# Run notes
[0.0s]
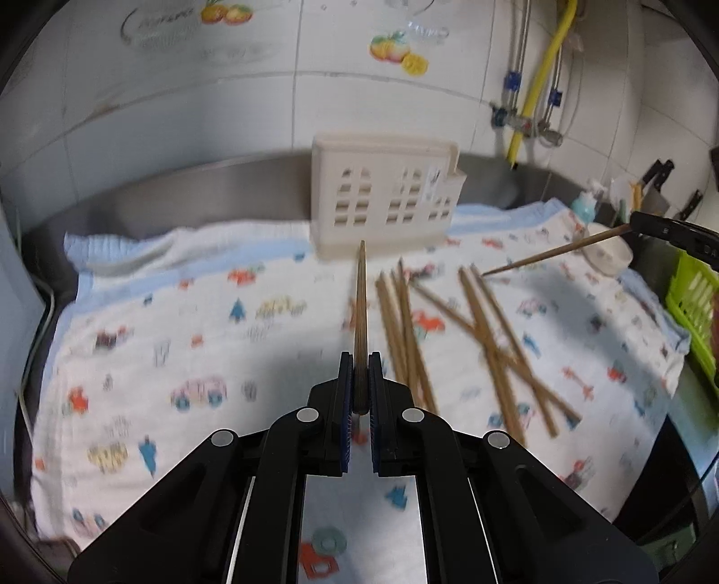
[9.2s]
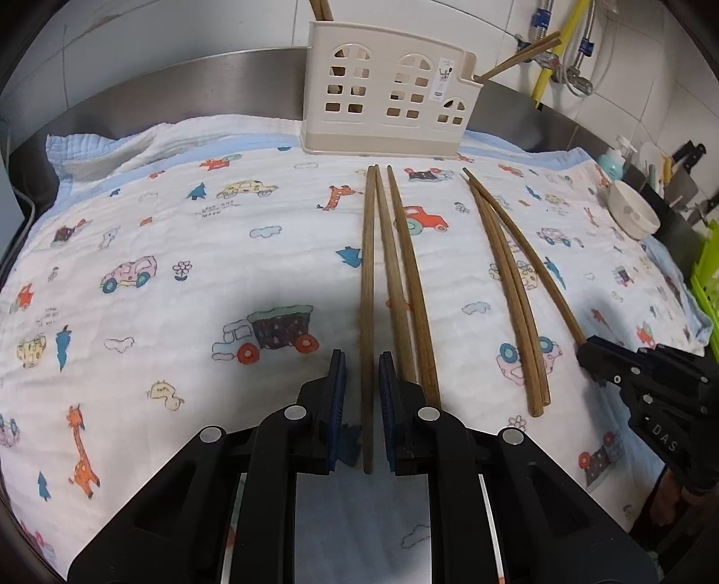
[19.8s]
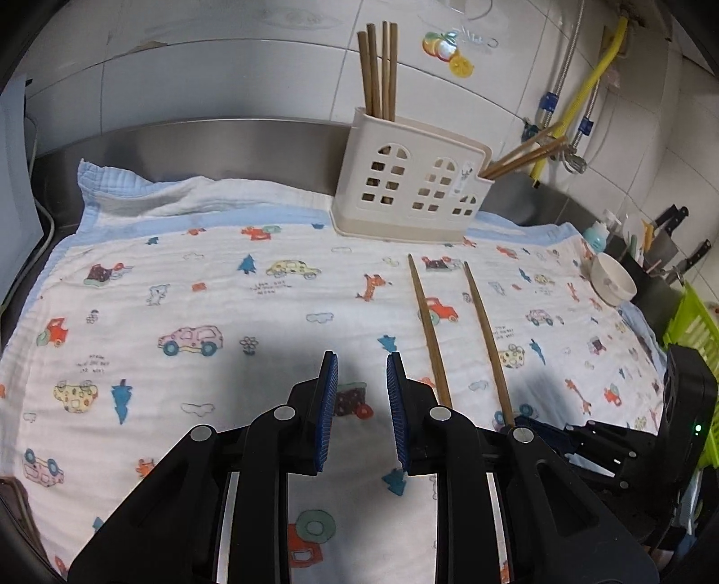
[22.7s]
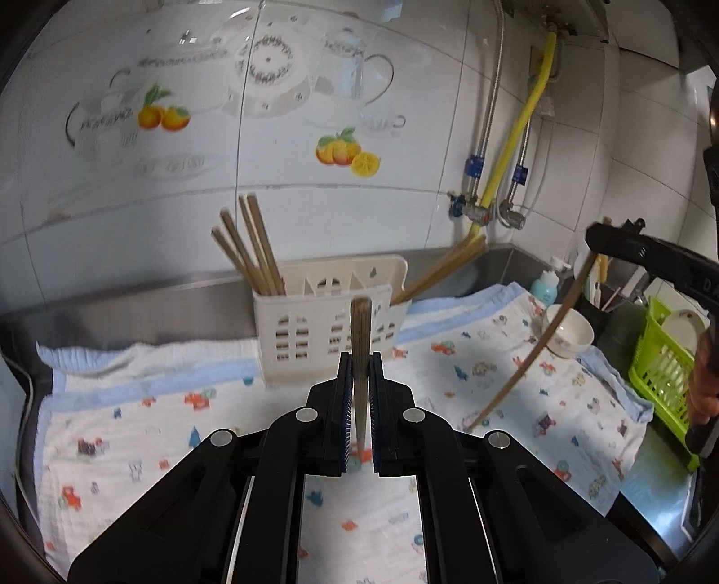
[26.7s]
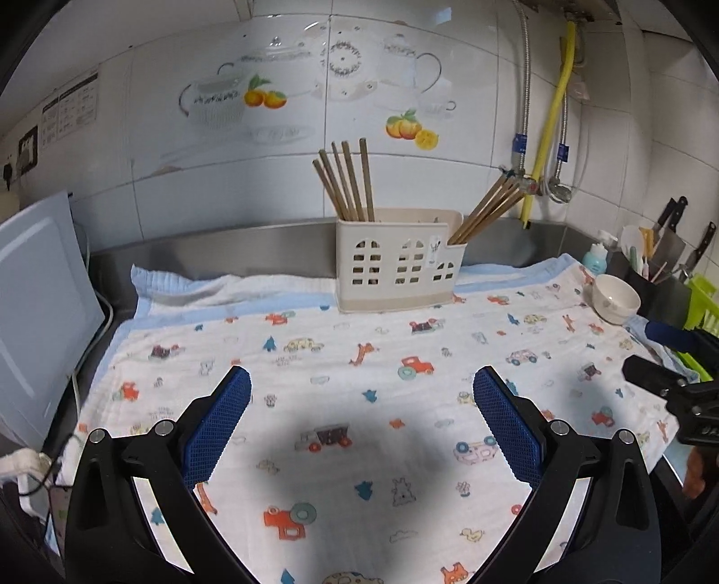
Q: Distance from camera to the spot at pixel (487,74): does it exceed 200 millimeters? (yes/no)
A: yes
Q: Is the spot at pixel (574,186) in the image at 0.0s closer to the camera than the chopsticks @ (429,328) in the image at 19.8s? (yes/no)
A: no
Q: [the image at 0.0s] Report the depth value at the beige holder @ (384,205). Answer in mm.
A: ~302 millimeters
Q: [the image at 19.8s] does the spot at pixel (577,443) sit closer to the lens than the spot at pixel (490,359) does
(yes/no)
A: yes
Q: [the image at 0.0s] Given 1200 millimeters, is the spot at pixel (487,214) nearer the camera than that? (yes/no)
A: yes
